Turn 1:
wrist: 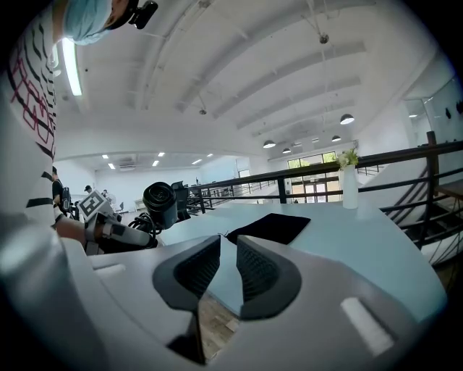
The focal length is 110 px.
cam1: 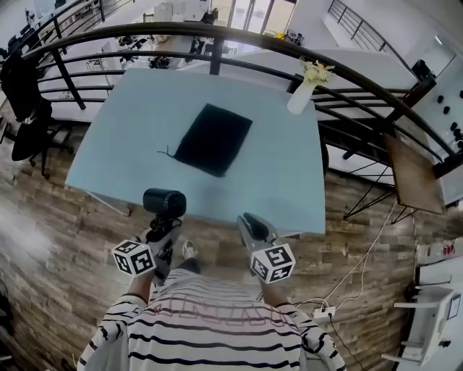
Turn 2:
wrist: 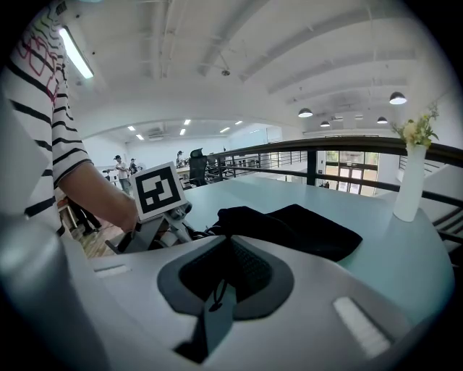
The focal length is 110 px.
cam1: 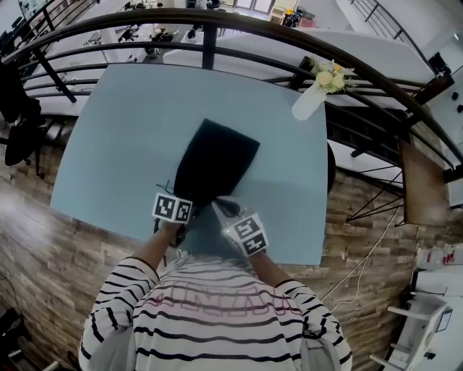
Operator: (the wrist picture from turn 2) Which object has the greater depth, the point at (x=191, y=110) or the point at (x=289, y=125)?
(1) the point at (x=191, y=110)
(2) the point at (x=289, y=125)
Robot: (2)
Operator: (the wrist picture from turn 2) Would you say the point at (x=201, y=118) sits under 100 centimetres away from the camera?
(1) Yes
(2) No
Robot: (2)
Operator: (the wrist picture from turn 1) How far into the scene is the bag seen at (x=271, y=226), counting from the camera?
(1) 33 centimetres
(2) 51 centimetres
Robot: (2)
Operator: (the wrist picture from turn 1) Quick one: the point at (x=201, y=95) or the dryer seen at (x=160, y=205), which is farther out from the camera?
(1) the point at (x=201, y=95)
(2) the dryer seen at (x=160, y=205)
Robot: (1)
